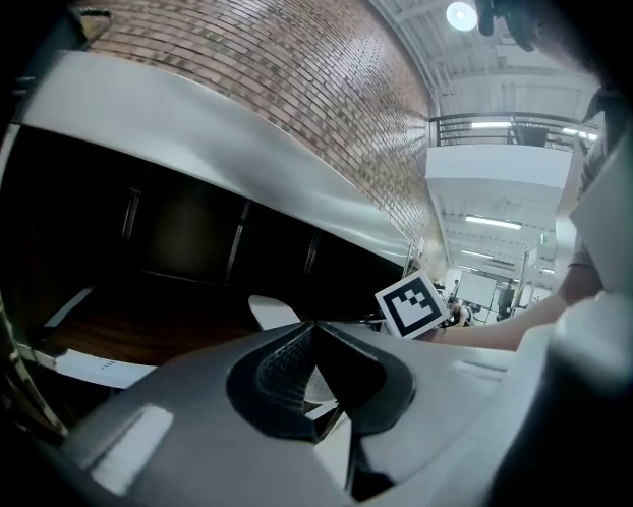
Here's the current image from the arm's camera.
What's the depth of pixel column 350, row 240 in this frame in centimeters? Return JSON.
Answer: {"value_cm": 22.9}
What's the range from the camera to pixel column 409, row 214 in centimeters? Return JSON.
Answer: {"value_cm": 169.7}
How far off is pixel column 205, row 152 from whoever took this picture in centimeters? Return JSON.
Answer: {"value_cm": 9.1}
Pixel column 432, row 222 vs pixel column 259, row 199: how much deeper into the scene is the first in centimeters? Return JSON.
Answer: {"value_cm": 242.6}
